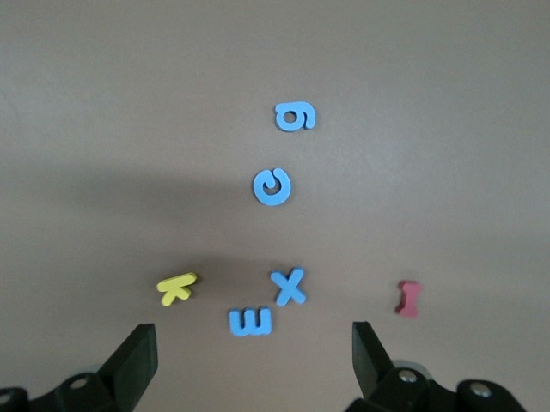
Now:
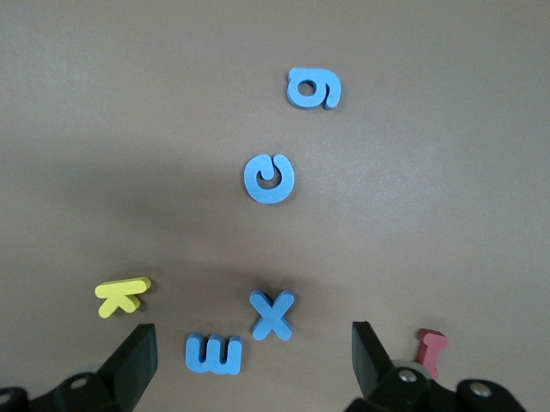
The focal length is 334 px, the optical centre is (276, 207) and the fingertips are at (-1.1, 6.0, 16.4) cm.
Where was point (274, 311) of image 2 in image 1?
[290, 283]
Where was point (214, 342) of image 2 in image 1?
[249, 312]
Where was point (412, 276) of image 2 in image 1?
[389, 243]
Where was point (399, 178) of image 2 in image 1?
[368, 172]
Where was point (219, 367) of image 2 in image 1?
[256, 330]
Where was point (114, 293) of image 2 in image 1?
[171, 286]
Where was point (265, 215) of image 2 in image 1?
[273, 213]
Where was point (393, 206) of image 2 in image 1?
[367, 193]
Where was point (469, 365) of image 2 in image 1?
[441, 303]
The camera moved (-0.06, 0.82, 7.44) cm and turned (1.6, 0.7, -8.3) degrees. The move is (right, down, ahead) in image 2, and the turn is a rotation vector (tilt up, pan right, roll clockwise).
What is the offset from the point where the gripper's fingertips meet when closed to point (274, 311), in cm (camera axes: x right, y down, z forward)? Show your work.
Same point in image 1: (290, 283)
Lens distortion: small
With the camera's turn undone = (290, 283) rotated by (-1.6, -0.7, 8.3) degrees = (274, 294)
Disparity in y = 294 - 311 = -17 px
Pixels from centre = 294 - 207 = 87 px
Depth = (focal length * move down - pixels from centre * move ahead) / disparity = (334 * 0.82 - 87 * 7.44) / (-17) = (273.88 - 647.28) / (-17) = -373.4 / (-17) = 22.0 cm
Right of the camera = (x - centre x) * depth / focal length = (274 - 276) * 22.0 / 334 = -0.1 cm
Down from the camera = (y - centre y) * depth / focal length = (311 - 207) * 22.0 / 334 = 6.9 cm
Offset = (right, down, depth) - fingertips = (-0.1, 6.9, 22.0) - (-1.1, 6.0, 16.4) = (1.0, 0.9, 5.6) cm
Would closing now pinch that exact spot? no
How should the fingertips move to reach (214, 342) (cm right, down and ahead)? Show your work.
Same point in image 1: (249, 312)
Lens distortion: small
With the camera's turn undone = (249, 312) rotated by (-1.6, -0.7, 8.3) degrees = (229, 317)
Disparity in y = 317 - 342 = -25 px
Pixels from centre = 317 - 207 = 110 px
Depth = (focal length * move down - pixels from centre * move ahead) / disparity = (334 * 0.82 - 110 * 7.44) / (-25) = (273.88 - 818.4) / (-25) = -544.52 / (-25) = 21.8 cm
Right of the camera = (x - centre x) * depth / focal length = (214 - 276) * 21.8 / 334 = -4.0 cm
Down from the camera = (y - centre y) * depth / focal length = (342 - 207) * 21.8 / 334 = 8.8 cm
Offset = (right, down, depth) - fingertips = (-4.0, 8.8, 21.8) - (-1.1, 6.0, 16.4) = (-2.9, 2.8, 5.4) cm
Would closing now pinch that exact spot? no
